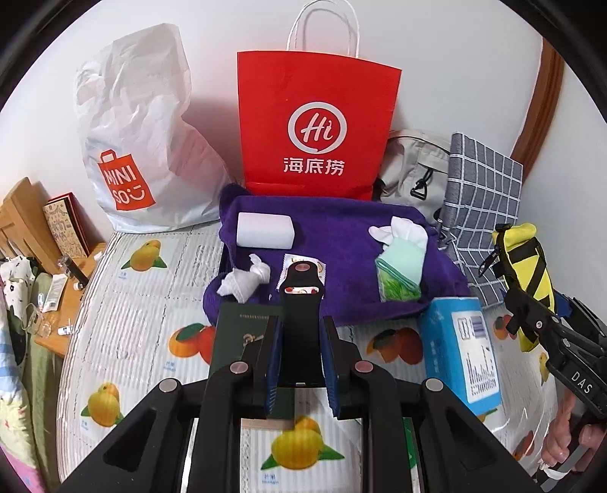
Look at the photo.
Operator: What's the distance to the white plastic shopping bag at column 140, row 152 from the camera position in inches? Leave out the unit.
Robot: 8.4
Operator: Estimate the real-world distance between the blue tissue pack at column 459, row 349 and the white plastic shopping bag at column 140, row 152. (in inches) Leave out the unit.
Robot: 17.5
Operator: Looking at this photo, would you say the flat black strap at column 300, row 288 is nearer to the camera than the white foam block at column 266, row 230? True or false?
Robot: true
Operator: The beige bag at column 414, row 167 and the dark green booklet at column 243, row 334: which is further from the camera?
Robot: beige bag
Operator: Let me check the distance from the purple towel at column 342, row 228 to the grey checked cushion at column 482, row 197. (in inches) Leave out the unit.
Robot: 11.1
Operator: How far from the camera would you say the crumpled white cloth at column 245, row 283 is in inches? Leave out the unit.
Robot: 10.2
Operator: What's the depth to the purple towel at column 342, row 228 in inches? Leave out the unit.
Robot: 15.4
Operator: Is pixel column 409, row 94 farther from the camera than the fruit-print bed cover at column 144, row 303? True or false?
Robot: true
